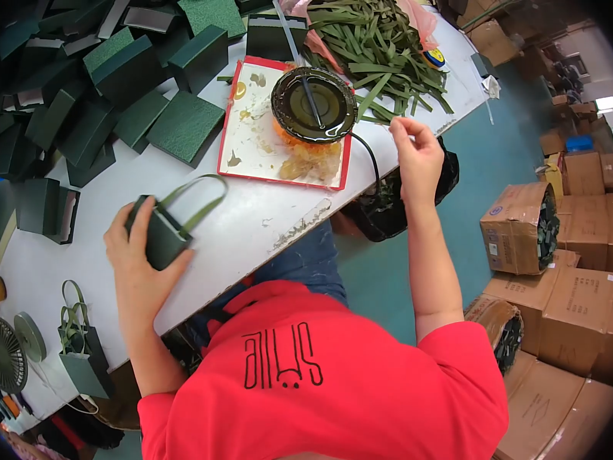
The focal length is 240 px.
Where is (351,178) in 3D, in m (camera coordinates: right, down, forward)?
(0.076, -0.087, 0.383)

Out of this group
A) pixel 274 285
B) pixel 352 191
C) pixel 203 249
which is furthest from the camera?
pixel 274 285

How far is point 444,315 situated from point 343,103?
352mm

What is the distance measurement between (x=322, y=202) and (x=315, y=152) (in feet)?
0.285

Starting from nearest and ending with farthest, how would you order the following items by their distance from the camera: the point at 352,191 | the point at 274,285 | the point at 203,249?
the point at 203,249 < the point at 352,191 < the point at 274,285

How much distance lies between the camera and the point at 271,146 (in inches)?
13.36

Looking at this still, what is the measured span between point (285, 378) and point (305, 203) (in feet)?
0.811

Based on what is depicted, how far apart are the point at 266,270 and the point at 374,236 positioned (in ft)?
1.257

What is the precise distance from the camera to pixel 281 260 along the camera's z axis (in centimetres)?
49.3

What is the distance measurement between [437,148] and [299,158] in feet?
0.629

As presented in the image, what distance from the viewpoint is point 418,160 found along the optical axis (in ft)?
0.901

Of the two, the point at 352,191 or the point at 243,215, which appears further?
the point at 352,191

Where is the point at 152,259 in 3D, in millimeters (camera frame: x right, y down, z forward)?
(-186, 36, 240)

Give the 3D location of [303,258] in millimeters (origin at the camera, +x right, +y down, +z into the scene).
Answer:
(-7, 59, 485)

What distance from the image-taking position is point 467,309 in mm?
1329

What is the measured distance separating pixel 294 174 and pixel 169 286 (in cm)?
23.4

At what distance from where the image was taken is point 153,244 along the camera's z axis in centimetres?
24.0

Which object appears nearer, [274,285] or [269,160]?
[269,160]

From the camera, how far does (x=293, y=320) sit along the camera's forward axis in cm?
28.1

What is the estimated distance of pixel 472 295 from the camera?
1408 mm

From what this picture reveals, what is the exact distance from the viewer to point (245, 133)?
326 millimetres

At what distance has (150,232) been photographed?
237 mm
